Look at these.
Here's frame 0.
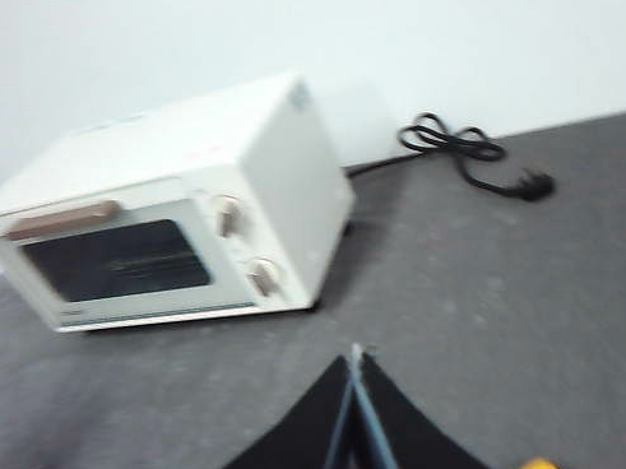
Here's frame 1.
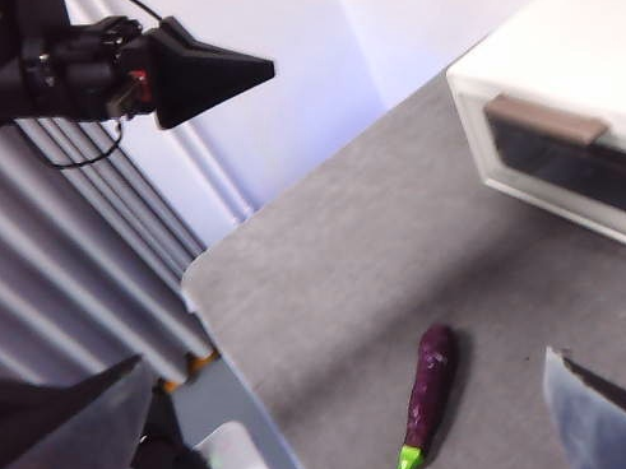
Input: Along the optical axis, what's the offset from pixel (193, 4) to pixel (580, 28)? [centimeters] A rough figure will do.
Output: -83
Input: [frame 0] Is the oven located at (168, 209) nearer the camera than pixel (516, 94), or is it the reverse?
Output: oven located at (168, 209)
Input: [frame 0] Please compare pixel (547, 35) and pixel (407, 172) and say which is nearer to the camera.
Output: pixel (547, 35)
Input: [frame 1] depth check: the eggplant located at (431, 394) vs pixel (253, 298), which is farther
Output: pixel (253, 298)
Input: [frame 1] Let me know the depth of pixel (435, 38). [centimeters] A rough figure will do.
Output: 128
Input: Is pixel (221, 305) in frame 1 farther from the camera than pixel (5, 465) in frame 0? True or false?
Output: true
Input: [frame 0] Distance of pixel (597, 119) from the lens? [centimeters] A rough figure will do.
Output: 73
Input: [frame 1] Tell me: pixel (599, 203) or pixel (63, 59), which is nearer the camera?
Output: pixel (63, 59)
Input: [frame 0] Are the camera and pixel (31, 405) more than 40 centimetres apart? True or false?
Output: true
